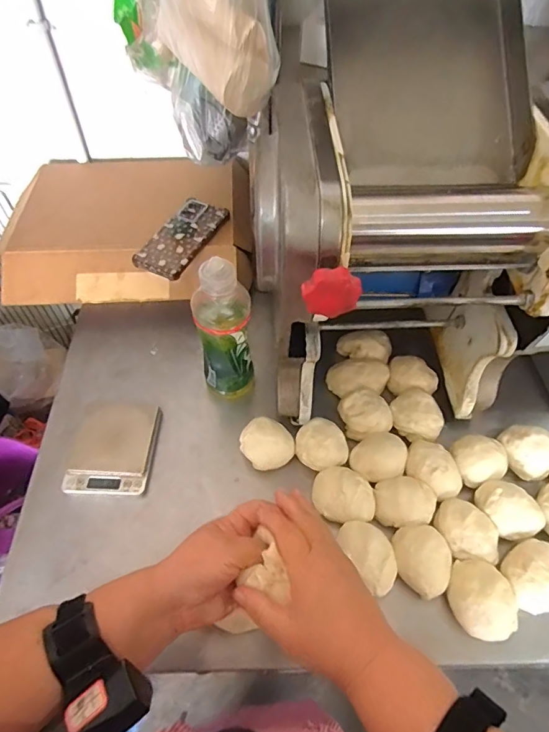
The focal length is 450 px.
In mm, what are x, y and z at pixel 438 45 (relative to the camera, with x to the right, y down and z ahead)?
(167, -327, 461)

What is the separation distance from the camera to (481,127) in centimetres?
44.6

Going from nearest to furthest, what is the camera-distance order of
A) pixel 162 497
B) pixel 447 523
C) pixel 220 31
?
pixel 220 31 → pixel 447 523 → pixel 162 497

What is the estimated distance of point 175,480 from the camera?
0.59 metres

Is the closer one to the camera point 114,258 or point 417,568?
point 417,568

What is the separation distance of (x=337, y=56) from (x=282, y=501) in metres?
0.44

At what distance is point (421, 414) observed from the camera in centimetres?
60.2

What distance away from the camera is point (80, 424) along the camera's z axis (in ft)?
2.02

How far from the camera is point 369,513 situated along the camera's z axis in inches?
21.17

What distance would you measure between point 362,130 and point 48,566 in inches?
23.25

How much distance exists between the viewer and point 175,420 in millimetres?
636

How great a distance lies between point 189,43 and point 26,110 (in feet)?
2.89

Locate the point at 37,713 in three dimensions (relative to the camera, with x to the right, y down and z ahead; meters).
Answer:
(-0.158, 0.232, 0.302)

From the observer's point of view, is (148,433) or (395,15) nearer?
(395,15)

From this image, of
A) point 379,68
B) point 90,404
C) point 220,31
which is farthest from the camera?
point 90,404

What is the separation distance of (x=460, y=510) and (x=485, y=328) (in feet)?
0.70

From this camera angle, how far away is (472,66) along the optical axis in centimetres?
45.6

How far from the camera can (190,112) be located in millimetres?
645

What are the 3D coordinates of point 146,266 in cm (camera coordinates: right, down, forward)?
(-19.1, -14.9, 67.8)

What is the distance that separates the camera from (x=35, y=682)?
1.015 feet

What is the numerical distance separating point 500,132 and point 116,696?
1.871ft

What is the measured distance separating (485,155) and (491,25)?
13.8cm

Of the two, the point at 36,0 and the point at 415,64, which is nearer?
the point at 415,64
